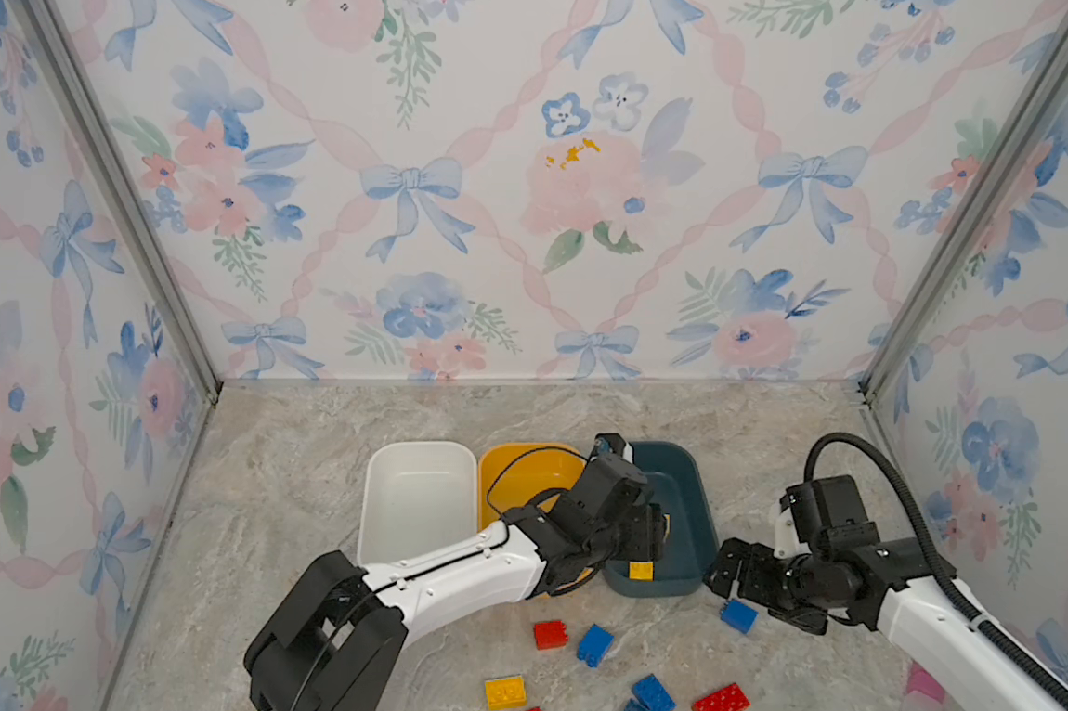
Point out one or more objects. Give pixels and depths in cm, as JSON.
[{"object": "yellow lego brick", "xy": [505, 693], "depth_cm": 88.2}, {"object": "red lego brick", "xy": [731, 702], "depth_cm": 86.2}, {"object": "small red lego brick", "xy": [549, 636], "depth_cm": 93.7}]
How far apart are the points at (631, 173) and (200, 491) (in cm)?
80.8
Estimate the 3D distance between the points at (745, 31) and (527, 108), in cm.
27.4
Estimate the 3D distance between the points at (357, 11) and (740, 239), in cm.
61.4
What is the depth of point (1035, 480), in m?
0.900
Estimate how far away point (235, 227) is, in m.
1.034
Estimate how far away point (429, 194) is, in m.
0.997
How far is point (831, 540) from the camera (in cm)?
65.4
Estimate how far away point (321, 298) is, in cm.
112.7
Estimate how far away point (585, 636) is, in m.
0.919
